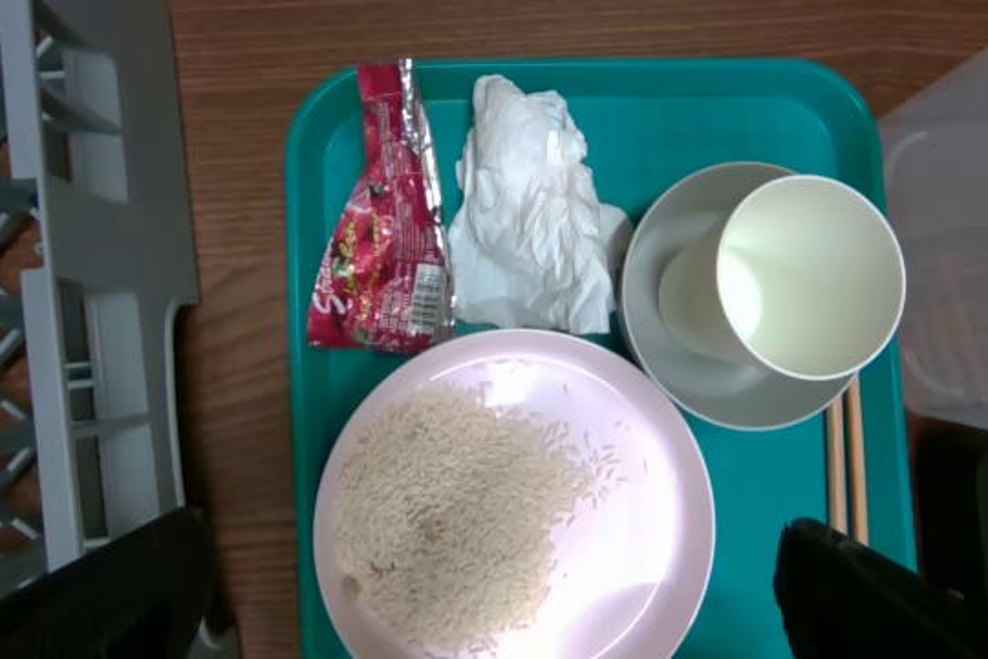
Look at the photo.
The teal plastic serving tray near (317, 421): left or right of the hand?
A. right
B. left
B.

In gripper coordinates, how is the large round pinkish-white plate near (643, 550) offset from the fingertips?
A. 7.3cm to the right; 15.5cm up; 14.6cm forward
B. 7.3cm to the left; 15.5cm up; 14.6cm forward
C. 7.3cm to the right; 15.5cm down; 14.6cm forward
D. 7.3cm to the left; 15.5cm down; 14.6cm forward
C.

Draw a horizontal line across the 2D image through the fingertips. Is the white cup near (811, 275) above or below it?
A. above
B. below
A.

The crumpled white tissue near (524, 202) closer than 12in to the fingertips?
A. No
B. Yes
B.

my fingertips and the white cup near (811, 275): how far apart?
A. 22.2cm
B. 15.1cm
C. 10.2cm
A.

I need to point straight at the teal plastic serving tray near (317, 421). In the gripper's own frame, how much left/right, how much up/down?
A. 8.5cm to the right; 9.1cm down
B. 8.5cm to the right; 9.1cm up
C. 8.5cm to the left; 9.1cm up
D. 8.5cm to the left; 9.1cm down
D.

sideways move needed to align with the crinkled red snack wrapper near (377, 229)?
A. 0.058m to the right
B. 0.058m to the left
B.

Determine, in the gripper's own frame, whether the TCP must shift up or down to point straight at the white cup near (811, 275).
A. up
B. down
B.

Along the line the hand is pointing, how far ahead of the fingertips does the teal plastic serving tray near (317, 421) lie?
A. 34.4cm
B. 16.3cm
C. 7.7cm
B.

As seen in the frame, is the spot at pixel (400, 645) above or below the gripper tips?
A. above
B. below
B.

